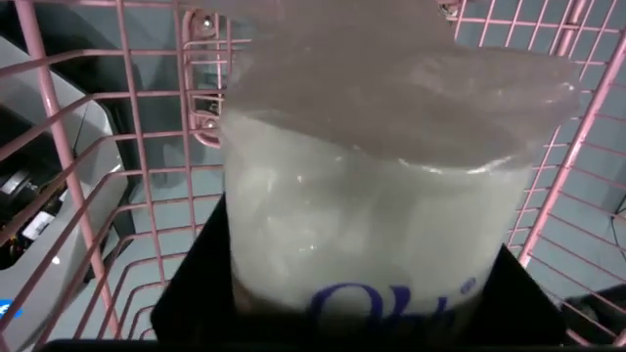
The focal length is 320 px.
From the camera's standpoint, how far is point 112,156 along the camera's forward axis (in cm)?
54.1

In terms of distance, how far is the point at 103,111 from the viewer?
0.51 meters

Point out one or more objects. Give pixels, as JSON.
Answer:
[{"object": "white plastic-wrapped pack", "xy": [380, 204]}]

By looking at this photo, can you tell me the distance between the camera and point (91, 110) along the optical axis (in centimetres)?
50.1

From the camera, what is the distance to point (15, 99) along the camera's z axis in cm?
47.0

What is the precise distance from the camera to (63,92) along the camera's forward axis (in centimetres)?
47.8

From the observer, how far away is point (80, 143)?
1.689 ft

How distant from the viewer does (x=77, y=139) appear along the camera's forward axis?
510 millimetres

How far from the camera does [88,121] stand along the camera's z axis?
19.84 inches

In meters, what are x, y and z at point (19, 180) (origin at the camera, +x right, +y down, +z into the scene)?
(-0.509, 0.009, 0.552)
